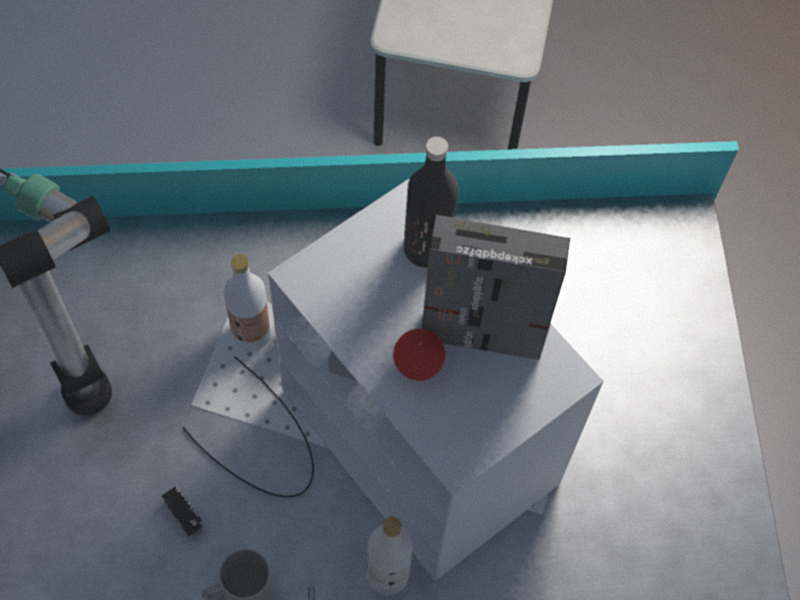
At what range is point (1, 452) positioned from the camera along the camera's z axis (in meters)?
2.54

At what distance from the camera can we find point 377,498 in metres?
2.51

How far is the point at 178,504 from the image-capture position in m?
2.46

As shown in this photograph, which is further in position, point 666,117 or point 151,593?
point 666,117

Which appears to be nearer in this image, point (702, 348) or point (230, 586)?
point (230, 586)

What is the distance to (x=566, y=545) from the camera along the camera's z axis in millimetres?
2492

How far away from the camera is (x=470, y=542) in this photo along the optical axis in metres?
2.39

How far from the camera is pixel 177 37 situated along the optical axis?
4029mm

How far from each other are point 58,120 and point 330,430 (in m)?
1.74

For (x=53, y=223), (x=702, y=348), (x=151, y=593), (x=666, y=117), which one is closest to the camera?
(x=53, y=223)

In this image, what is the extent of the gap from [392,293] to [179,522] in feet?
2.10

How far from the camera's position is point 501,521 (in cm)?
243.5

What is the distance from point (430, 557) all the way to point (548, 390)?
1.742ft

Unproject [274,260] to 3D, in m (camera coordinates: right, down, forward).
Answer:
(-0.252, -0.079, 2.732)

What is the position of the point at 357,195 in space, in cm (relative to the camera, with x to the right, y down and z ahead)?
(-8.6, -21.1, 274.9)

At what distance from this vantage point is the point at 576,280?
8.966 ft

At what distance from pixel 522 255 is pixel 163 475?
98.6 centimetres
